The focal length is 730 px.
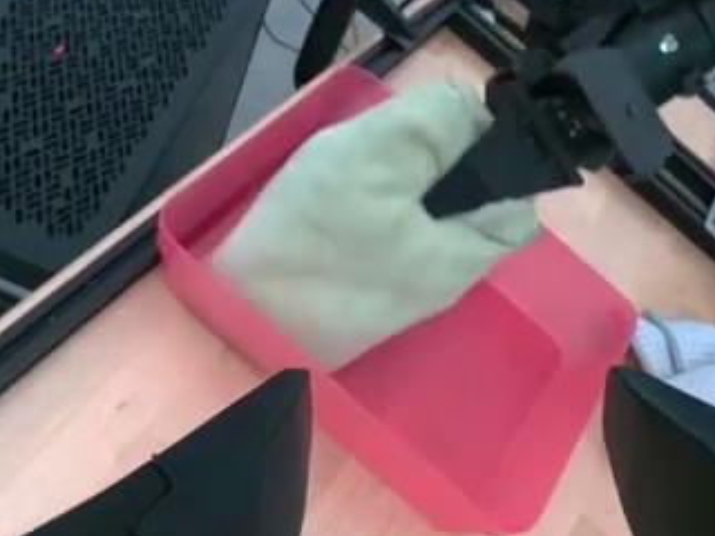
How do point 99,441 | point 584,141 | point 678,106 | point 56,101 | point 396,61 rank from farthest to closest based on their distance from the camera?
point 56,101
point 678,106
point 396,61
point 99,441
point 584,141

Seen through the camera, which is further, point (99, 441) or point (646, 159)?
point (99, 441)

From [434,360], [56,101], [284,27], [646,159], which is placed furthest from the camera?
[284,27]

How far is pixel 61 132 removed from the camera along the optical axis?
763mm

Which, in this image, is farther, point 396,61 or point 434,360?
point 396,61

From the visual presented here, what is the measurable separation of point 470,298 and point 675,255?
21.6cm

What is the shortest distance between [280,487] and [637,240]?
1.837ft

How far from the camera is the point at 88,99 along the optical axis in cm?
79.2

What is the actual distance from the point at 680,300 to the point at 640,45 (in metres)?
0.30

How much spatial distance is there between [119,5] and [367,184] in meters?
0.64

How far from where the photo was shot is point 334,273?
1.272 feet

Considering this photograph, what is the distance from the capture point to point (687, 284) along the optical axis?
1.919 ft

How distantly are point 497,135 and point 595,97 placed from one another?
7.6cm

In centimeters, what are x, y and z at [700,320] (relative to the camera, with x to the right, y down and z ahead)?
(27.6, 4.2, 56.5)

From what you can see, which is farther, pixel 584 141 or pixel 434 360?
pixel 434 360

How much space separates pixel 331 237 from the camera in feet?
1.24

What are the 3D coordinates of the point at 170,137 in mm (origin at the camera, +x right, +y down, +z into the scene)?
(-203, -143, 806)

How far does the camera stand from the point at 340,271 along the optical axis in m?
0.39

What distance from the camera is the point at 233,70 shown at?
1.01 m

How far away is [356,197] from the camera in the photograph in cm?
36.5

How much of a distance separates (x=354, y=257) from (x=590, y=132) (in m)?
0.13

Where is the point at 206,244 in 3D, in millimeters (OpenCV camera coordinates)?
(-91, -14, 447)

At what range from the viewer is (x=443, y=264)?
1.239 feet
